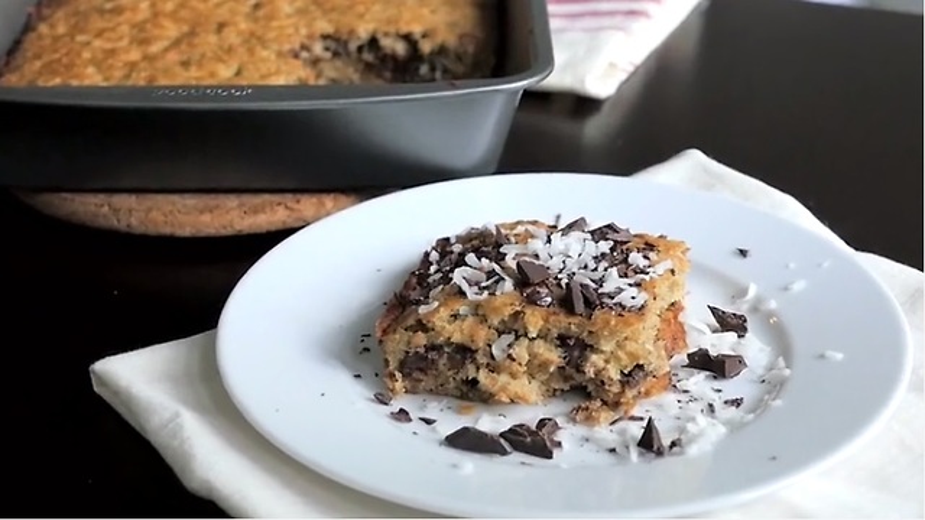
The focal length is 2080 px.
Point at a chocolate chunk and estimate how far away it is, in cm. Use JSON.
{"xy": [477, 441], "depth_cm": 54.3}
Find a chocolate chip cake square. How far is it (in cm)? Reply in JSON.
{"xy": [538, 317], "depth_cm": 56.5}
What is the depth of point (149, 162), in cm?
67.4
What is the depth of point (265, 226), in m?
0.68
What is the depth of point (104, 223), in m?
0.69
